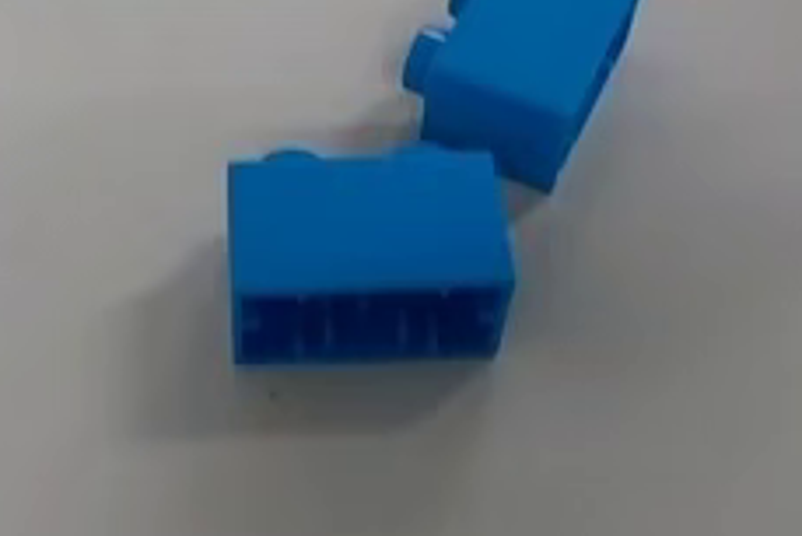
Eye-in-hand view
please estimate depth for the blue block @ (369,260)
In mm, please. 155
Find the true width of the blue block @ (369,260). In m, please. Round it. 0.03
